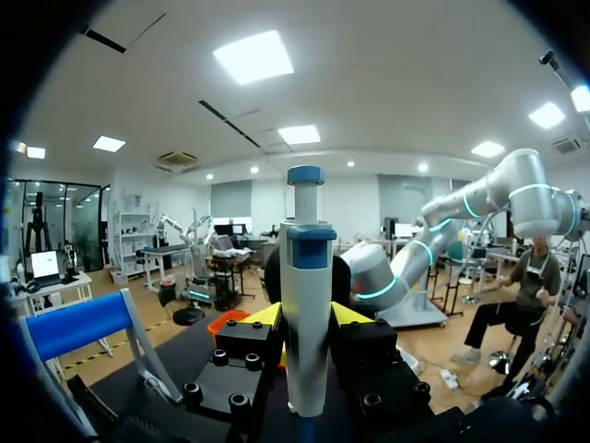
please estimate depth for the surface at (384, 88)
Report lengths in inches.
about 63.1 in
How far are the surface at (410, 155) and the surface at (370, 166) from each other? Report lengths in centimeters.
about 119.0 cm
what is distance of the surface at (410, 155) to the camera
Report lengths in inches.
about 132.9 in
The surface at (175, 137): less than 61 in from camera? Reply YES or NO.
NO
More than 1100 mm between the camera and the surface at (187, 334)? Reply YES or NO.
NO
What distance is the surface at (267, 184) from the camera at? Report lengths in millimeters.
about 5664 mm
